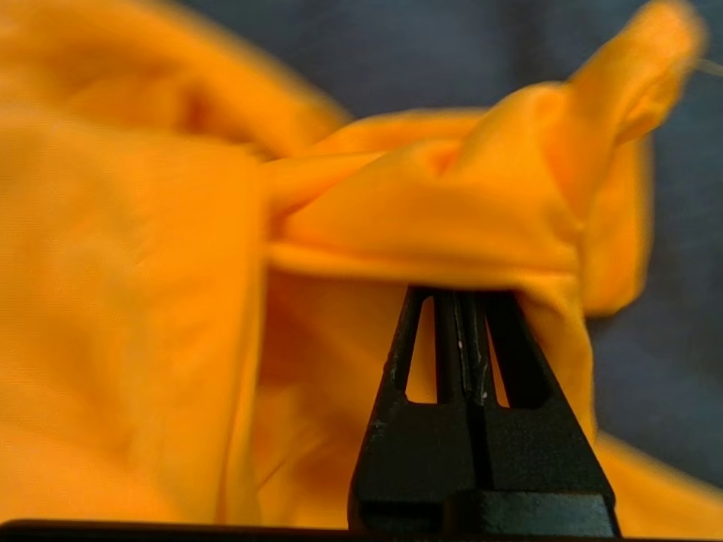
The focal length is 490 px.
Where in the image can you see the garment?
(439, 218)

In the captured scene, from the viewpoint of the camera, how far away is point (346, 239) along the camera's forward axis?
108 millimetres

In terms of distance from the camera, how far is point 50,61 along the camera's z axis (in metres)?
0.139

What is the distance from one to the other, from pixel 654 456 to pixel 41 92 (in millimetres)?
197

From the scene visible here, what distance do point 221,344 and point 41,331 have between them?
0.169 ft

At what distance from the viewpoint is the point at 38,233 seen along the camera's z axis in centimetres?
12.9

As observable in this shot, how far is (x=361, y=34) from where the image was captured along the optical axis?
0.464 feet

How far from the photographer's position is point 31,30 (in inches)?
5.47

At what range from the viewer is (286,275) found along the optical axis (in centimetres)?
11.8

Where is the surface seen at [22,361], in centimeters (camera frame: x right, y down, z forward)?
(-8.5, 2.3, 13.2)

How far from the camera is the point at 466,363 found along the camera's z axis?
90 mm

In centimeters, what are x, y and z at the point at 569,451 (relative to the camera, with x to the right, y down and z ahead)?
(3.2, 2.8, 7.2)

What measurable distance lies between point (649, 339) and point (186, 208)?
127 millimetres

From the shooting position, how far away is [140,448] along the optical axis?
0.377ft

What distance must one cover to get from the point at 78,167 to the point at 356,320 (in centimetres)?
7.7
